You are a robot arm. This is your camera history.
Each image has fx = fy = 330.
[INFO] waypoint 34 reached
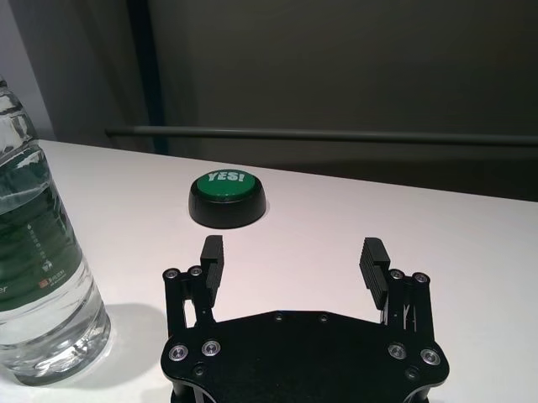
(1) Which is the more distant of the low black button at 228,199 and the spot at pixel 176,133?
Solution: Comparing the low black button at 228,199 with the spot at pixel 176,133, the object at greater depth is the spot at pixel 176,133.
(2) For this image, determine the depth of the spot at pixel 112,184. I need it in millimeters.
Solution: The z-distance from the camera to the spot at pixel 112,184 is 457 mm.
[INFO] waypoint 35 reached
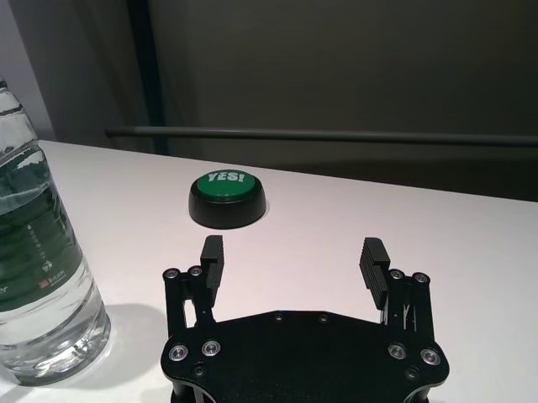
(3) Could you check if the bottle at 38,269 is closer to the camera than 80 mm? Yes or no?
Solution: no
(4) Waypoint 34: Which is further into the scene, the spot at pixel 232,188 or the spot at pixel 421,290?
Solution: Between the spot at pixel 232,188 and the spot at pixel 421,290, the greater distance from the camera belongs to the spot at pixel 232,188.
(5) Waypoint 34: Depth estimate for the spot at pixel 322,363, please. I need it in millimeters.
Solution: The spot at pixel 322,363 lies at roughly 102 mm from the camera.
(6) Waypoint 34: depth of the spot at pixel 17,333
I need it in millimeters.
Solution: From the lens, the spot at pixel 17,333 is about 182 mm away.
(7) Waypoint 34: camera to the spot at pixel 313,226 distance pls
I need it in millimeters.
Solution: The spot at pixel 313,226 appears at a camera distance of 361 mm.
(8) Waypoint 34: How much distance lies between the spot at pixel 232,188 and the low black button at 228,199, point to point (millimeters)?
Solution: The spot at pixel 232,188 and the low black button at 228,199 are 16 mm apart.
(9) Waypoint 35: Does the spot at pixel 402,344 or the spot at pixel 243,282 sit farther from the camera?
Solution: Seen from the camera, of the spot at pixel 402,344 and the spot at pixel 243,282 the further one is the spot at pixel 243,282.
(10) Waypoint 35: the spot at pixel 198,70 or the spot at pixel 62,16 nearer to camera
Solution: Between the spot at pixel 198,70 and the spot at pixel 62,16, the one more in the foreground is the spot at pixel 62,16.
